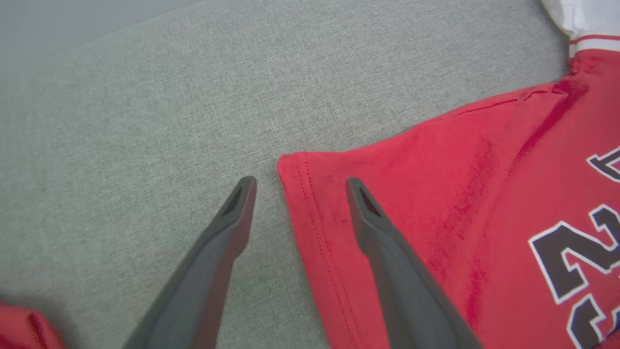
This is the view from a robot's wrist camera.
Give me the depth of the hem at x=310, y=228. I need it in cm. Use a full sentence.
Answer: The hem at x=310, y=228 lies at roughly 14.1 cm from the camera.
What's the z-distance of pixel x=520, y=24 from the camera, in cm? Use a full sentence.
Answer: The z-distance from the camera to pixel x=520, y=24 is 18.7 cm.
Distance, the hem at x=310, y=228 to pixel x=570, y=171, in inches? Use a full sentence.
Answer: The hem at x=310, y=228 and pixel x=570, y=171 are 7.1 in apart.
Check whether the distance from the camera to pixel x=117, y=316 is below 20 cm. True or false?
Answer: True.
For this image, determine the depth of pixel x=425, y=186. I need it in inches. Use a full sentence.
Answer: The range from the camera to pixel x=425, y=186 is 5.8 in.
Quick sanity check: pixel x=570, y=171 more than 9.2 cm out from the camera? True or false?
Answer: True.
